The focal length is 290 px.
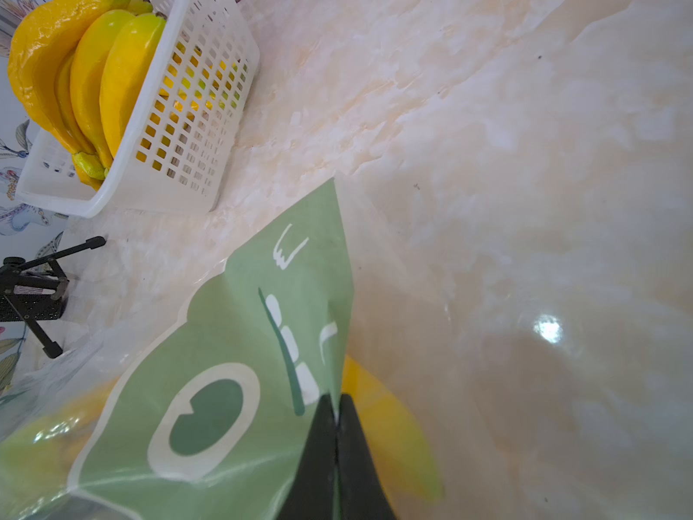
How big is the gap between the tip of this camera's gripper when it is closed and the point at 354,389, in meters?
0.08

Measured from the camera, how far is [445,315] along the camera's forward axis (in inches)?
6.56

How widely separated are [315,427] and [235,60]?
12.97 inches

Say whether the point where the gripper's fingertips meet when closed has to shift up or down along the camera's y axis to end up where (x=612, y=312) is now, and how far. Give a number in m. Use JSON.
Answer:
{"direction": "up", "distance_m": 0.026}

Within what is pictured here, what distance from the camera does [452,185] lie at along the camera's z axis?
18.1 centimetres

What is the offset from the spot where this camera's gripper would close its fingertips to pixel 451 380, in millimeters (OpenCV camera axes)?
(57, 12, 61)

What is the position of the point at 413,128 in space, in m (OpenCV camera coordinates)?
(0.047, -0.087, 0.204)

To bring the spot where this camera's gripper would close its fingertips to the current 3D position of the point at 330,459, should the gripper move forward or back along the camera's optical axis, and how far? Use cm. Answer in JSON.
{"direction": "back", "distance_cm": 2.7}

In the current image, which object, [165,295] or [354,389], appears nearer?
[354,389]

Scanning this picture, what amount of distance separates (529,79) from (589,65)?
0.090 ft

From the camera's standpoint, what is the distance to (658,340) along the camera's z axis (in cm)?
12.3

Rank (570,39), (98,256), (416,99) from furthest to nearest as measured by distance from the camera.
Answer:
(98,256) > (416,99) > (570,39)

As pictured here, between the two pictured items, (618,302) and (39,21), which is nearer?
(618,302)

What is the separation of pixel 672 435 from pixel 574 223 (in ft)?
0.28

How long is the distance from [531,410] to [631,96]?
15.1 centimetres

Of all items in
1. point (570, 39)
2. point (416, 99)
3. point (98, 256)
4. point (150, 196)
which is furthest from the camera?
point (98, 256)

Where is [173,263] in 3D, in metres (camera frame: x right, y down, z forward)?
(-0.196, 0.003, 0.326)

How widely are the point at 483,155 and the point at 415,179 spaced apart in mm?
42

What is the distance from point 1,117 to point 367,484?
854 millimetres

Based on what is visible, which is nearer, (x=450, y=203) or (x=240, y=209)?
(x=450, y=203)

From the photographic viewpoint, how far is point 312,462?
0.07 meters

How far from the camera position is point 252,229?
0.27 metres

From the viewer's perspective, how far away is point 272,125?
288mm

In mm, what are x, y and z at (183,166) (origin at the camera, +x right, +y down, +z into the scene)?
(-150, -80, 262)

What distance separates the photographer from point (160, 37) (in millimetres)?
222

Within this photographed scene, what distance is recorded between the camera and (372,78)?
0.23 meters

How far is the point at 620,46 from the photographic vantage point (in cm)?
15.1
